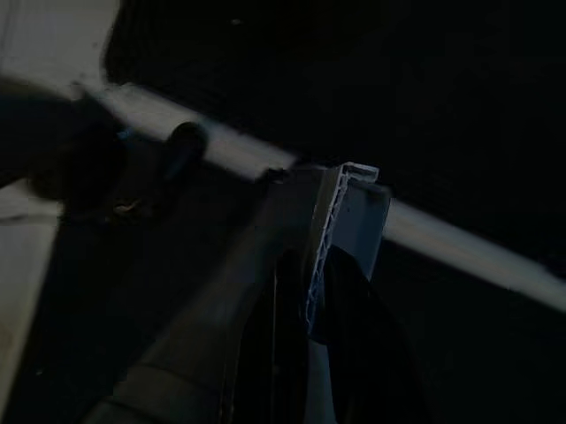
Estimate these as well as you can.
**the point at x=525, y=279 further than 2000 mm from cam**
No.

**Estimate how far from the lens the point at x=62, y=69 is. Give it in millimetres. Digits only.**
623

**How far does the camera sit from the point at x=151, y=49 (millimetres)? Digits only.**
611

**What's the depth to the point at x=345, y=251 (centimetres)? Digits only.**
10.2

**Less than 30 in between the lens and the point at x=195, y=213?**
Yes.

